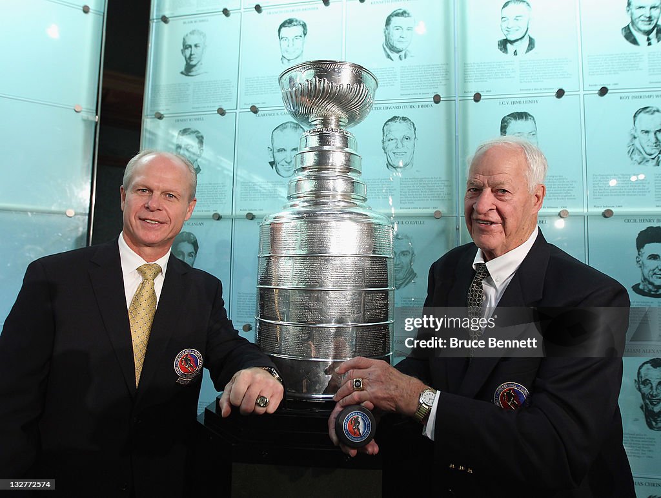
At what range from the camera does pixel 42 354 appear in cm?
133

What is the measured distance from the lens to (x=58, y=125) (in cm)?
233

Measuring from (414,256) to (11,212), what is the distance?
215 cm

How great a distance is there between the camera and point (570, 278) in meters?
1.29

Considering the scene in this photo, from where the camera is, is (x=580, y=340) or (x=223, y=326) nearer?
(x=580, y=340)

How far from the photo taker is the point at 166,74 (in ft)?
8.31

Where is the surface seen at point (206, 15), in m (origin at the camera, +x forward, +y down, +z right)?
(2.52, -1.41, -0.75)

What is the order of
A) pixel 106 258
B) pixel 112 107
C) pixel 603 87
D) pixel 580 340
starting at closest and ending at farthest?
pixel 580 340 → pixel 106 258 → pixel 603 87 → pixel 112 107

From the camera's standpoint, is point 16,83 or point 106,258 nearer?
point 106,258

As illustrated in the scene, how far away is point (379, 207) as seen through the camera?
221 cm

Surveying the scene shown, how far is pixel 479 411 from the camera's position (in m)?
1.14

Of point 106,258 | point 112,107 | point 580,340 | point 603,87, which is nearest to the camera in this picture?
point 580,340

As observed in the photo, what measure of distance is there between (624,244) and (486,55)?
1.17m

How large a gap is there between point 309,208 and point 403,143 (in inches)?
39.0

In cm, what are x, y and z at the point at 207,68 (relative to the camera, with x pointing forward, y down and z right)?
(249, -108, -74)

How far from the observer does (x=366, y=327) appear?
143cm

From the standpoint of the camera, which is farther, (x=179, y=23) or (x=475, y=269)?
(x=179, y=23)

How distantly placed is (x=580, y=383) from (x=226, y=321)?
125cm

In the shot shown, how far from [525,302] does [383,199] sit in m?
1.05

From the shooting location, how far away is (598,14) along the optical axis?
6.80 ft

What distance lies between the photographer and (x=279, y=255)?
57.1 inches

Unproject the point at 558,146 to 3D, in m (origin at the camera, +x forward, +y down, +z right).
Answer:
(2.06, -0.51, 1.13)

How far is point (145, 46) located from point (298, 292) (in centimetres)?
204
